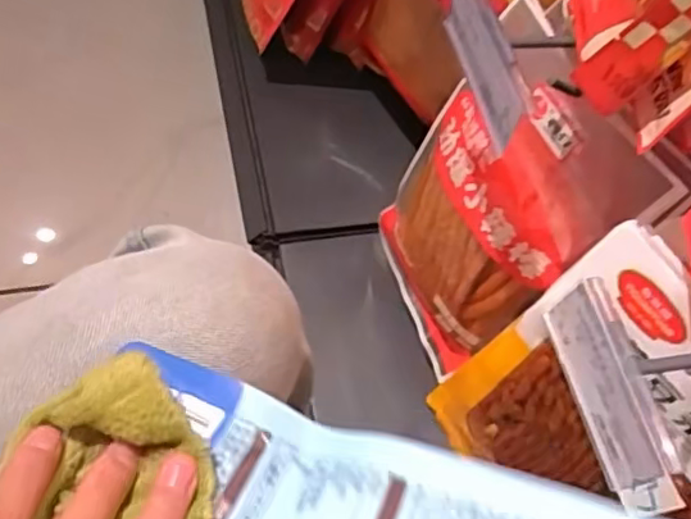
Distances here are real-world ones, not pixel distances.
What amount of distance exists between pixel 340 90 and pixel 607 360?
1.662ft

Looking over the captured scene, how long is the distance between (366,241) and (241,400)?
17.55 inches

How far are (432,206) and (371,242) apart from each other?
0.412 ft

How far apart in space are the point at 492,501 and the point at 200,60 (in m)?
1.260

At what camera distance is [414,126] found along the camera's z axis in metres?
0.729

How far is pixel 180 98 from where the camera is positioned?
4.542 feet

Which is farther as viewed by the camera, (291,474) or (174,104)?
(174,104)

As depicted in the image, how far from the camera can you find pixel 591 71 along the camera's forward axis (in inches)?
14.22

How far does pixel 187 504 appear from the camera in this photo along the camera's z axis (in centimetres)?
22.2

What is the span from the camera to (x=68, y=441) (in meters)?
0.237

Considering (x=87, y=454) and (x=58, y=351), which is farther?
(x=58, y=351)

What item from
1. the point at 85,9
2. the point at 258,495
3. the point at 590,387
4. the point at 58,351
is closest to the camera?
the point at 258,495

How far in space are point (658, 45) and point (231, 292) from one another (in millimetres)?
217

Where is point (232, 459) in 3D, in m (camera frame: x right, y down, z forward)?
(-0.037, 0.065, 0.239)

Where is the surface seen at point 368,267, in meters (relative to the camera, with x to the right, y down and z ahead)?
(0.021, 0.007, 0.694)

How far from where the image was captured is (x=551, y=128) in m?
0.471

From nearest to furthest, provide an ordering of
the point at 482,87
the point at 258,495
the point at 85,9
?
1. the point at 258,495
2. the point at 482,87
3. the point at 85,9

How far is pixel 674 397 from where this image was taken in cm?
41.1

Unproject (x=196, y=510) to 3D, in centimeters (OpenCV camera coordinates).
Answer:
(-4.5, 7.6, 22.2)

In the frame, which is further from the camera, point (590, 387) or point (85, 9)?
point (85, 9)

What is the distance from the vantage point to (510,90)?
0.378 metres

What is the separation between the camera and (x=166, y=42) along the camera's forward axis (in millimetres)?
1345

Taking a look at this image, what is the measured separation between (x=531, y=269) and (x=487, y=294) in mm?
49
